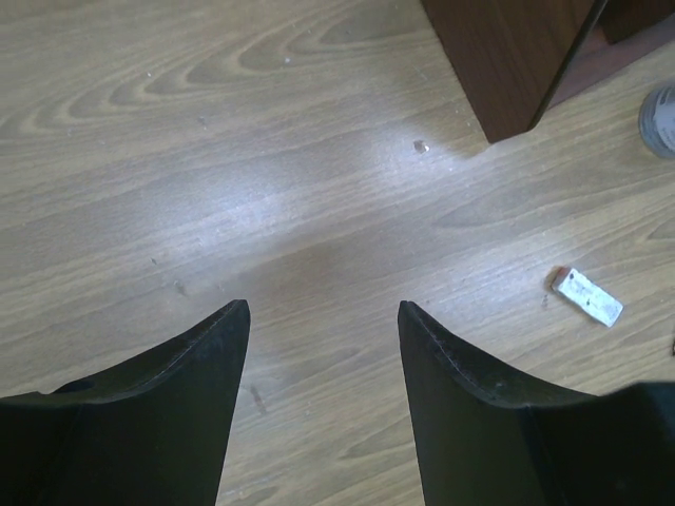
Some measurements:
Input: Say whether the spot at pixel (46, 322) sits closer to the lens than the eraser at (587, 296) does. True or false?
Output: true
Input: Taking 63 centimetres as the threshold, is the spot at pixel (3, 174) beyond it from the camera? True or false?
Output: false
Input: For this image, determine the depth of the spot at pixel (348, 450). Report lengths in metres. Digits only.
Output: 0.300
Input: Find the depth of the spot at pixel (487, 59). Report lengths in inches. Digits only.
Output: 10.0
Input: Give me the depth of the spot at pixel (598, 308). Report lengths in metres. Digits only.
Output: 0.309
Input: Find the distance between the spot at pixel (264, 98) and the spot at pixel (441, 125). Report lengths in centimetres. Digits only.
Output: 12.6
